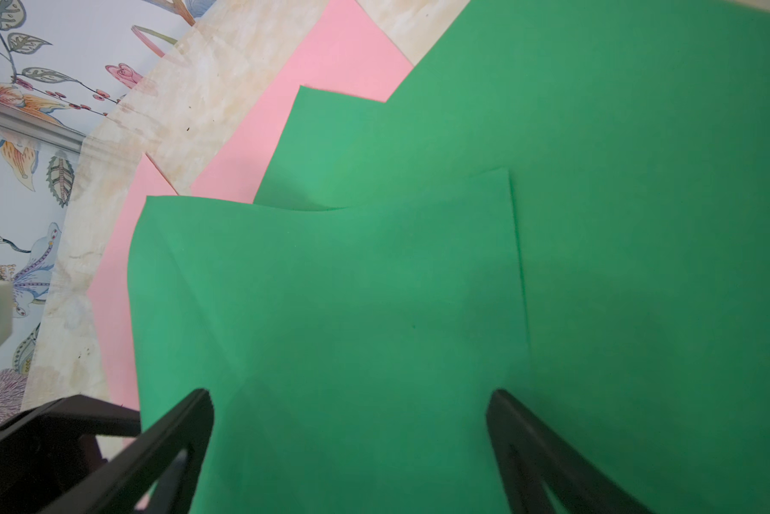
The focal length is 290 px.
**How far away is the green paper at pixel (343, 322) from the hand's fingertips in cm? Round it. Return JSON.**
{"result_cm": 4}

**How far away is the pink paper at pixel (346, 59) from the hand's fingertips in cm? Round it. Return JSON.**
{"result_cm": 17}

